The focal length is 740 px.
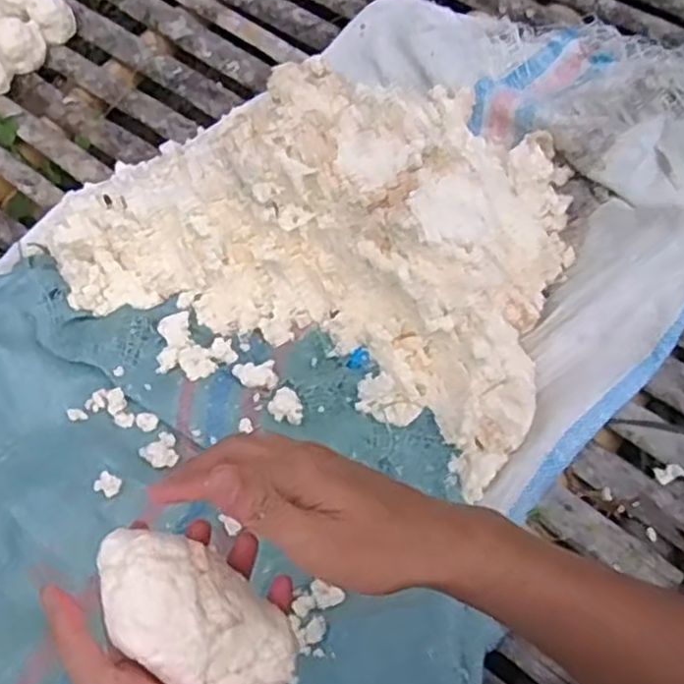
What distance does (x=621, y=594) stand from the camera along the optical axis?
0.362 m

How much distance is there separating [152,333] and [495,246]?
370 millimetres

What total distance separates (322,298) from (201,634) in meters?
0.483

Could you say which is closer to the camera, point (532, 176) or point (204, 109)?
point (532, 176)

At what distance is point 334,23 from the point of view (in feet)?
3.452

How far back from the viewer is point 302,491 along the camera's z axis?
1.221ft

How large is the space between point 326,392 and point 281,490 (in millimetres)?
401

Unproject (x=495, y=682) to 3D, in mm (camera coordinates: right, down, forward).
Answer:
(130, 292, 634)

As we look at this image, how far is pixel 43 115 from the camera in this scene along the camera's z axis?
98.2 centimetres

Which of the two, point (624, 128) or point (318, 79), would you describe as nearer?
point (318, 79)

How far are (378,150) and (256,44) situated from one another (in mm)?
394

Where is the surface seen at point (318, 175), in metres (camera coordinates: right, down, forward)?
(-0.025, -0.167, 0.747)

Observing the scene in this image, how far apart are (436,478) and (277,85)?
0.434 meters

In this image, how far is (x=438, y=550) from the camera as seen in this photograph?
1.205ft

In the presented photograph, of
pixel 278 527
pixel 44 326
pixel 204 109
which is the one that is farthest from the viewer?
pixel 204 109

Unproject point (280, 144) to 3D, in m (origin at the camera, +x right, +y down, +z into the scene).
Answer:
(-0.063, -0.197, 0.743)

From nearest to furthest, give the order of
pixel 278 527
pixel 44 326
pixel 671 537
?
pixel 278 527, pixel 671 537, pixel 44 326

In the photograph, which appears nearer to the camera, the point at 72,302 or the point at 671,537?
the point at 671,537

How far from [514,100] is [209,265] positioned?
0.411m

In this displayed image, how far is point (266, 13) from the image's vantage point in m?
1.061

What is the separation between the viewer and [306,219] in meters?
0.784

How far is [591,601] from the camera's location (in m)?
0.363

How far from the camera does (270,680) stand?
1.303 ft
